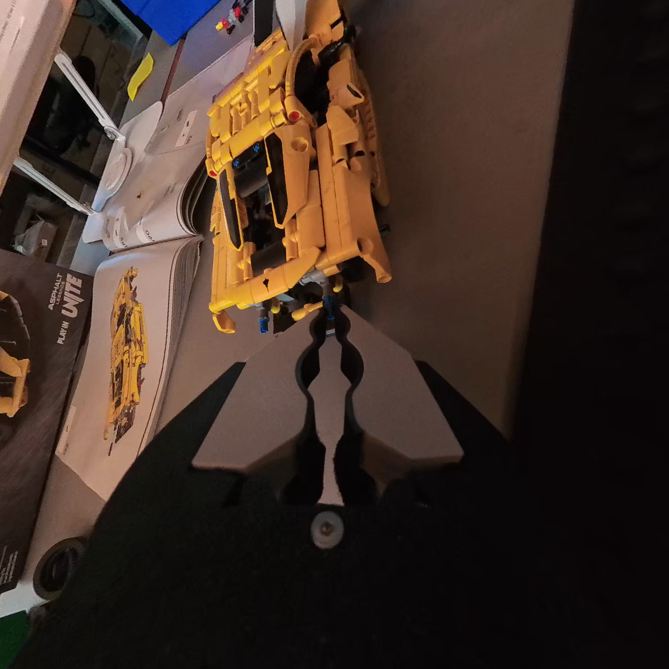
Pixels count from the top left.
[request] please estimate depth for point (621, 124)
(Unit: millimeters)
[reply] 108
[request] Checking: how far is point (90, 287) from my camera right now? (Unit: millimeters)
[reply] 396
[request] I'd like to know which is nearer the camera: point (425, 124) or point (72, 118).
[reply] point (425, 124)
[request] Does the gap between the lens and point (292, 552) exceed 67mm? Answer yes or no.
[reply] no
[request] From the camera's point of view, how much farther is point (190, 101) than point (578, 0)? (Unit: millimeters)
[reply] 234
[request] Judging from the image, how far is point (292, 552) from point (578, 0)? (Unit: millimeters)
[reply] 249
